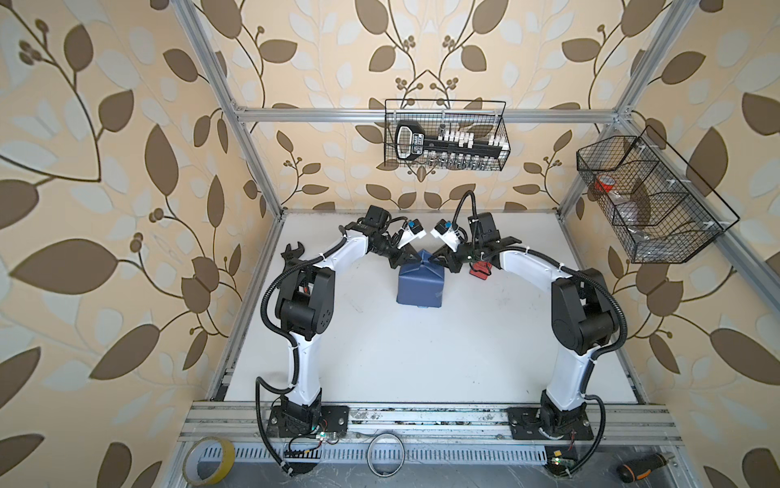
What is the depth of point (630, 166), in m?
0.856
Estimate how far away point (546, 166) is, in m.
1.101
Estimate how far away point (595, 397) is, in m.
0.670
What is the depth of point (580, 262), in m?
1.124
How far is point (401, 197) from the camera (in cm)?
120.9
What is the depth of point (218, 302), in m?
0.887
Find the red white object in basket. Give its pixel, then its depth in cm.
(603, 181), 89.9 cm
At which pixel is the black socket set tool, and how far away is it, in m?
(447, 149), 0.869 m
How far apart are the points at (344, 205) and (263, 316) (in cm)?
78.6
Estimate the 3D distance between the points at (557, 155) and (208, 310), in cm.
122.9
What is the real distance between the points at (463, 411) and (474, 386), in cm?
7.3
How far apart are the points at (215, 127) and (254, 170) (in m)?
0.217
